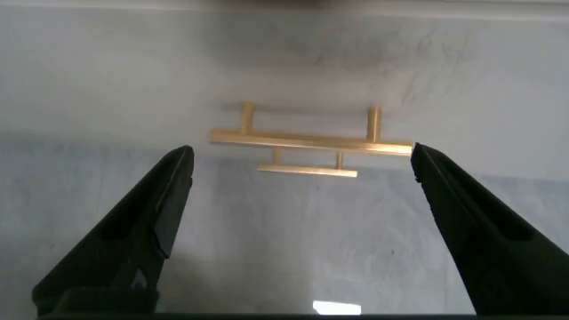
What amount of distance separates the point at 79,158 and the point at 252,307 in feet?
1.765

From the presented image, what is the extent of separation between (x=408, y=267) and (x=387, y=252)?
0.178ft

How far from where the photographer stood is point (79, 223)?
26.60 inches

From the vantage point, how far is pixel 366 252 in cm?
62.3

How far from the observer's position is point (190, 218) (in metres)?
0.659

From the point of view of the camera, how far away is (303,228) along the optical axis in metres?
0.636

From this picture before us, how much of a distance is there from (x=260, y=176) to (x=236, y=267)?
0.206 metres

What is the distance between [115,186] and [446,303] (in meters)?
0.784

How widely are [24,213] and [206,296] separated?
0.488 metres

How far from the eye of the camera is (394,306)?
614mm

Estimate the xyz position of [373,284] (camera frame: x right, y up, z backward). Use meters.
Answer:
(0.195, -0.269, -0.619)

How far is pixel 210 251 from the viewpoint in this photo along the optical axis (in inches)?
25.36

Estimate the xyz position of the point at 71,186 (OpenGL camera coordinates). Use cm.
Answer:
(-50.7, -6.3, -68.8)

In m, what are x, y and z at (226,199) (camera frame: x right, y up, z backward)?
(-0.128, -0.090, -0.655)

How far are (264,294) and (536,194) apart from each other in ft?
2.021

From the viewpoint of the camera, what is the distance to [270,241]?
64.0 centimetres

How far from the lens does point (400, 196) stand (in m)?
0.624

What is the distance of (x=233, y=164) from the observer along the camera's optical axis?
0.665m
